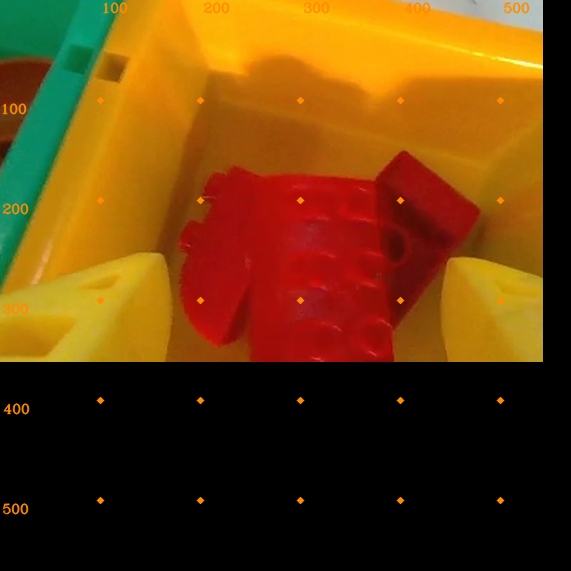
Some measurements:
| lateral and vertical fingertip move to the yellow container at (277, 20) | 0.8 cm left and 2.5 cm up |
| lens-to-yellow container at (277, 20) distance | 13.8 cm |
